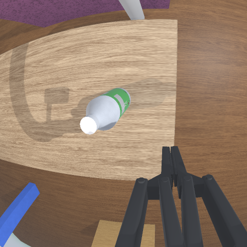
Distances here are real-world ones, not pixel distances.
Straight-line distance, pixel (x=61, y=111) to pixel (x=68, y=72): 128 mm.
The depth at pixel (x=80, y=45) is 405 mm.
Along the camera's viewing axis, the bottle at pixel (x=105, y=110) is 277 mm out.
